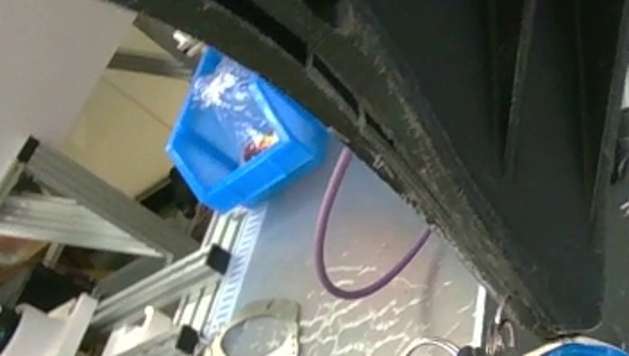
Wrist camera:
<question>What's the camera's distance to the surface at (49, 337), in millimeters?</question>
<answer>1049mm</answer>
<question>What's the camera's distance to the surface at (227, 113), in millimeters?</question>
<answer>935mm</answer>
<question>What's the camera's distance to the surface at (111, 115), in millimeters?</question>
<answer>3394mm</answer>
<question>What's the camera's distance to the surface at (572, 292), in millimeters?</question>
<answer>148mm</answer>
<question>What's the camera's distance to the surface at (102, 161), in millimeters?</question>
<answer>3368mm</answer>
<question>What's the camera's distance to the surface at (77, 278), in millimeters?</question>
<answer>3343mm</answer>
